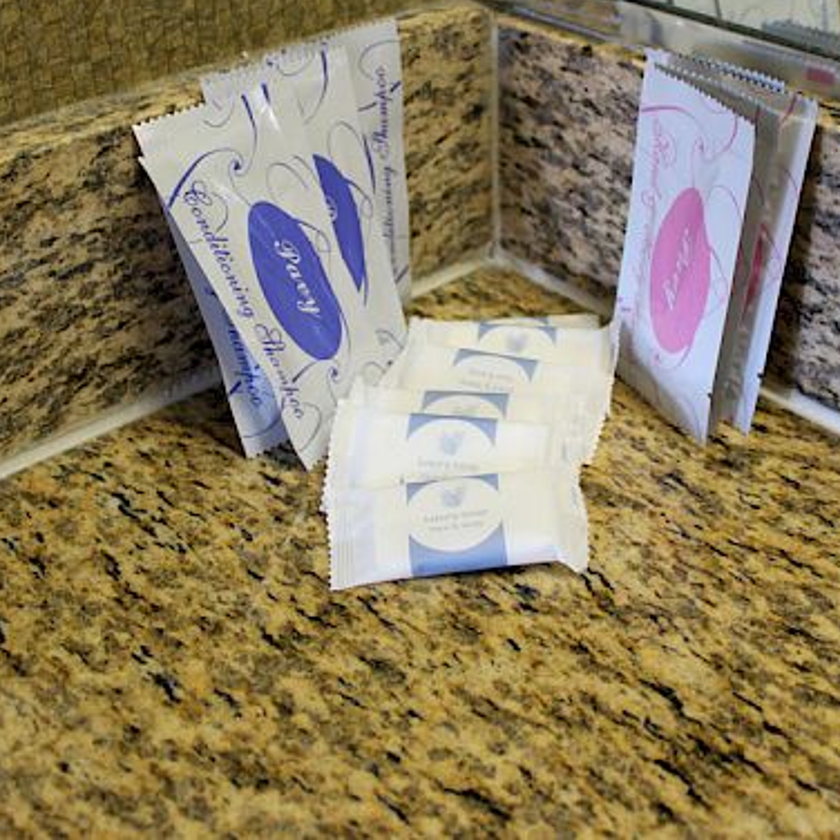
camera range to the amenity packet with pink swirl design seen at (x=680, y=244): 22 in
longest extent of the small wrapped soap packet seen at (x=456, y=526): 3 in
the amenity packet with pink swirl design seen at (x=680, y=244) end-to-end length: 4 in
